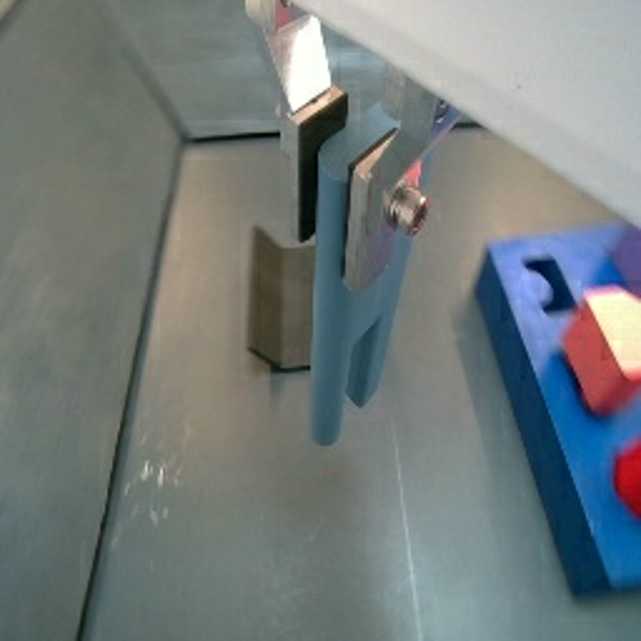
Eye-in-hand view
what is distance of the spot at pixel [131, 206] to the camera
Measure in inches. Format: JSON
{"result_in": 17.9}

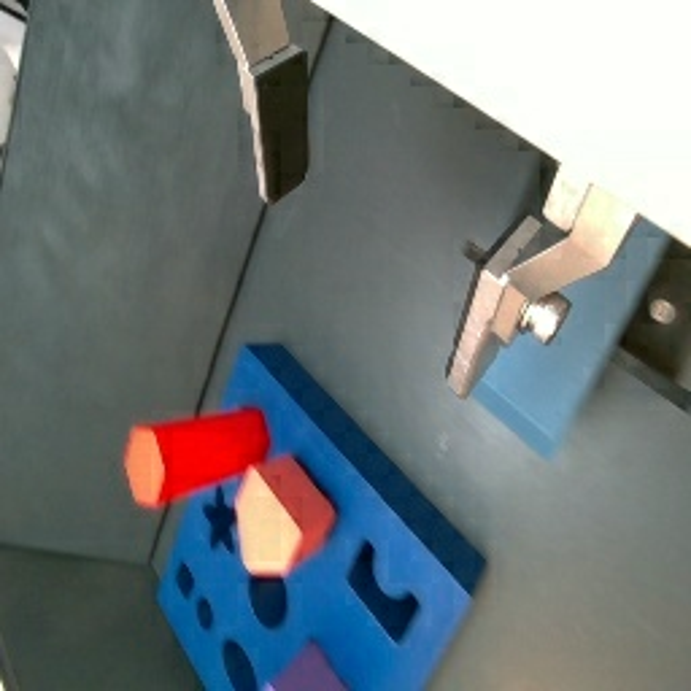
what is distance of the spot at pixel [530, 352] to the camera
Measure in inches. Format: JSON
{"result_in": 7.9}

